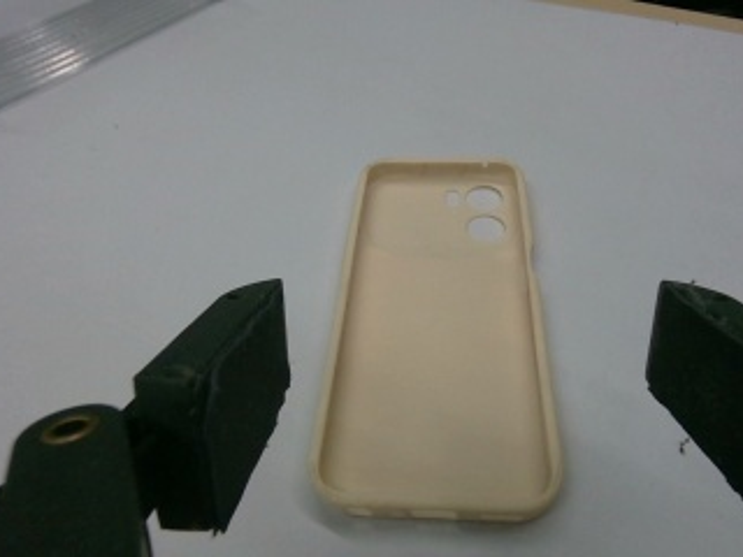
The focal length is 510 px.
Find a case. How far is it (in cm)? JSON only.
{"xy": [444, 349], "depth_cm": 19.7}
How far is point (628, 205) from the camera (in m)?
0.25
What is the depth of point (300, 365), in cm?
19.4
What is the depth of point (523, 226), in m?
0.23
